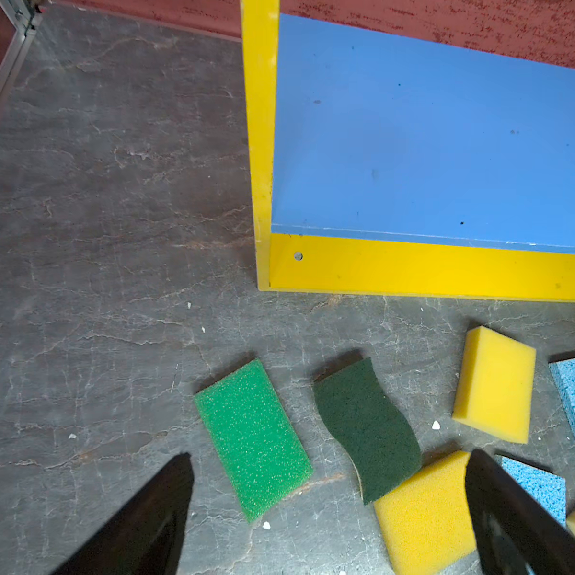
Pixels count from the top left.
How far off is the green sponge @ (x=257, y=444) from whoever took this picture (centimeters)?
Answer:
29.4 cm
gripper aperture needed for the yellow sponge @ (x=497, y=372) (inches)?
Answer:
3.1 in
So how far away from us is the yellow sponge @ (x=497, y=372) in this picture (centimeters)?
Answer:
34.9 cm
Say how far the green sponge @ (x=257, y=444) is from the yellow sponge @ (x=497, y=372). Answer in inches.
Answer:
10.1 in
